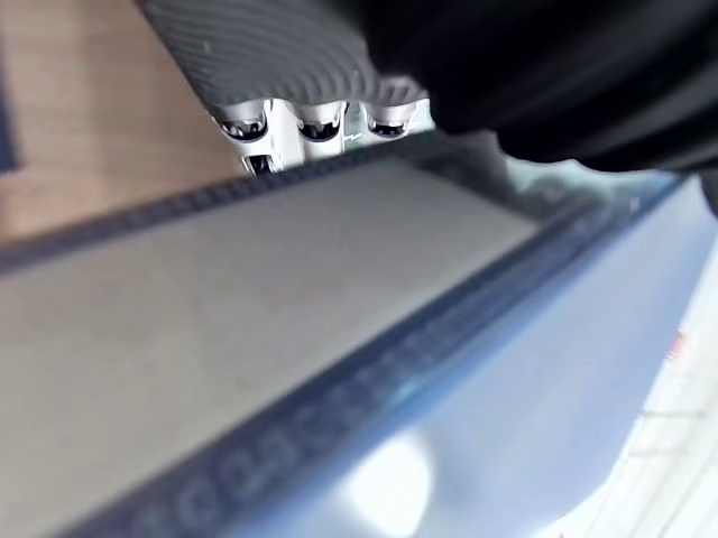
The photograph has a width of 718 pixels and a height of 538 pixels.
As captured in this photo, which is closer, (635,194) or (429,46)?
(429,46)

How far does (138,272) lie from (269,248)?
2.5cm

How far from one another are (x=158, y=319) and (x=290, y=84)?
4.9cm

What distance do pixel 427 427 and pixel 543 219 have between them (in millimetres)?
57

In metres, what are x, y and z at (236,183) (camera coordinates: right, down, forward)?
(-0.032, -0.023, 0.082)

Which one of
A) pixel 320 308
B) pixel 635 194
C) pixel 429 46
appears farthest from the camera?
pixel 635 194

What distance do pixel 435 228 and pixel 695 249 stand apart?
0.273 feet

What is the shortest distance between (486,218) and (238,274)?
5.8 cm

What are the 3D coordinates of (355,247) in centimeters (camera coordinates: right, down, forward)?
(-0.3, -0.7, 7.5)

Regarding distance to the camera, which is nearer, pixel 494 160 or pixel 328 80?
pixel 328 80

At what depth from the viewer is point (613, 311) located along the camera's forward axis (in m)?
0.101

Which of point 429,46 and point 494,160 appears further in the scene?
point 494,160

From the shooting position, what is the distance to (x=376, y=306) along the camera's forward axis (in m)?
0.067

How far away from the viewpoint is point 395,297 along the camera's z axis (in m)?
0.068

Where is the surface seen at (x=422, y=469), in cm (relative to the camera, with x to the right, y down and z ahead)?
(1.3, 4.6, 8.2)

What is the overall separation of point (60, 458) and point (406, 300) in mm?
59

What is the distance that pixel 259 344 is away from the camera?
6.1 cm

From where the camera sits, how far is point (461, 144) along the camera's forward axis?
94 millimetres

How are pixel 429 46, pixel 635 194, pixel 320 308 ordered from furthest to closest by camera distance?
1. pixel 635 194
2. pixel 320 308
3. pixel 429 46

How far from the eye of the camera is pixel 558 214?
0.084 metres

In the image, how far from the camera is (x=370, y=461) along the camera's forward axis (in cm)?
7.3

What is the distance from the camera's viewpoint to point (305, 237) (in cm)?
7.5

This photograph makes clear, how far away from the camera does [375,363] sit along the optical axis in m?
0.063
